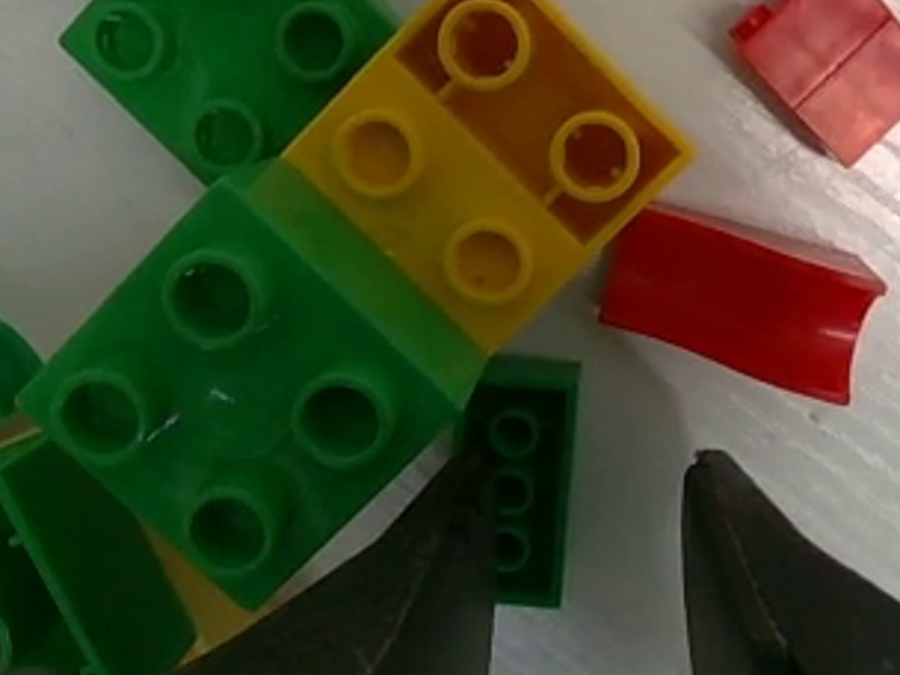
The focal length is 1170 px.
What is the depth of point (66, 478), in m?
0.13
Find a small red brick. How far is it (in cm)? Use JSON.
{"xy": [836, 57], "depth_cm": 13.3}
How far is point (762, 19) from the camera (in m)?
0.13
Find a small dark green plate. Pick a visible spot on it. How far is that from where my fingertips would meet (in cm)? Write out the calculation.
Where the fingertips would meet: pixel (587, 478), depth: about 14.9 cm
Small dark green plate: pixel (516, 481), depth: about 15.3 cm
Forward = object depth - fingertip depth = 15.3 - 14.9 = 0.4 cm
Right of the fingertips: about -0.9 cm
Down from the fingertips: about 0.1 cm
Distance = sqrt(forward^2 + right^2 + down^2) = sqrt(0.4^2 + (-0.9)^2 + 0.1^2) = 1.0 cm
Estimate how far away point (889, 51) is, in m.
0.13
